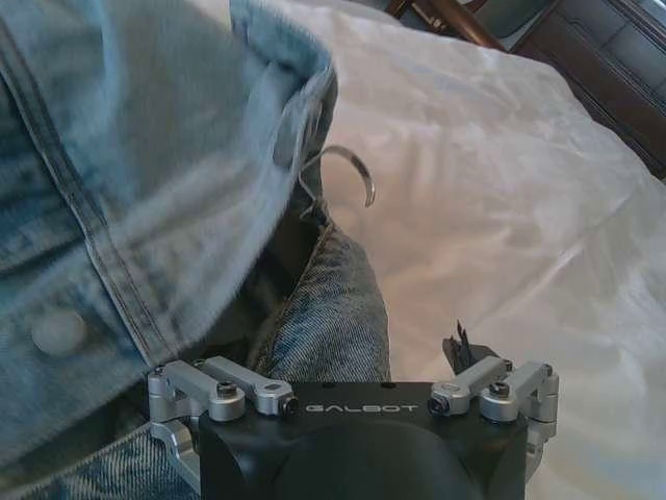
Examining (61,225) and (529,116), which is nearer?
(61,225)

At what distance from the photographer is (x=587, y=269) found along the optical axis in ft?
1.557

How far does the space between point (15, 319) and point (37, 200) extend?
0.050m

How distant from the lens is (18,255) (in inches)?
6.20

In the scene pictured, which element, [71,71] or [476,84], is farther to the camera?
[476,84]

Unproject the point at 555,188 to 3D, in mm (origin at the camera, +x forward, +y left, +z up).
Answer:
(566, -317, 90)

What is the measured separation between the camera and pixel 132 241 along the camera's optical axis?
171 mm

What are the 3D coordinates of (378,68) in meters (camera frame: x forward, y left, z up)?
(0.503, -0.062, 0.229)

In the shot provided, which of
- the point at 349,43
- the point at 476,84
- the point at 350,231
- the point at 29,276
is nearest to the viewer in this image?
the point at 29,276

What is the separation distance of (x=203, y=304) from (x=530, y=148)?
2.089 ft

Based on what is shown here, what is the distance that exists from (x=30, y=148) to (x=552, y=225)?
50.7cm

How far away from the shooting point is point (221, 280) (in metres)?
0.174

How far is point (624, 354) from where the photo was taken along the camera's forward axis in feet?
1.268

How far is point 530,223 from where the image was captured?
1.512 ft

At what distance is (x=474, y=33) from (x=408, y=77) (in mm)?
916

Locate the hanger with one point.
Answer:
(361, 167)

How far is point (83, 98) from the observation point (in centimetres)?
17.1

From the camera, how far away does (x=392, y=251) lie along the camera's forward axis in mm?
334
